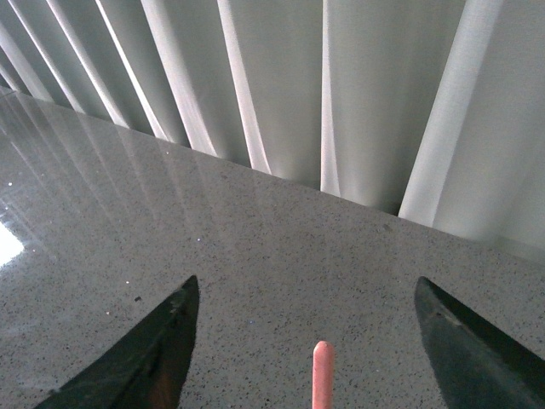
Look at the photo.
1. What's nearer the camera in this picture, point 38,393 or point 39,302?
Point 38,393
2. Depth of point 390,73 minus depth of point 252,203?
-6.5 in
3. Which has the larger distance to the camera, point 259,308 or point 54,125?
Point 54,125
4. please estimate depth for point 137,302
16.4 in
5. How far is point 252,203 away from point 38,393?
13.5 in
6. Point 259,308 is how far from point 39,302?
11.6 in
